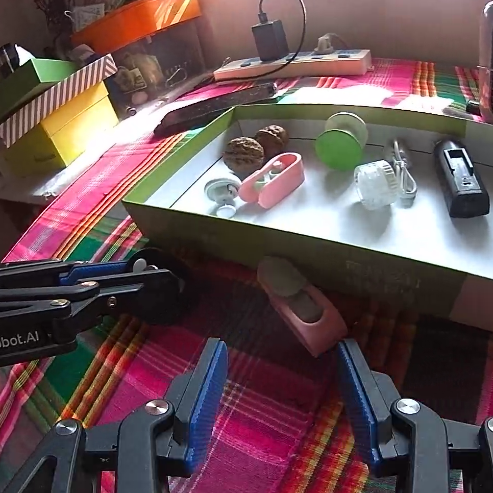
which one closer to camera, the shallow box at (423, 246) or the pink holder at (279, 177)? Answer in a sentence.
In the depth comparison of the shallow box at (423, 246) and the pink holder at (279, 177), the closer one is the shallow box.
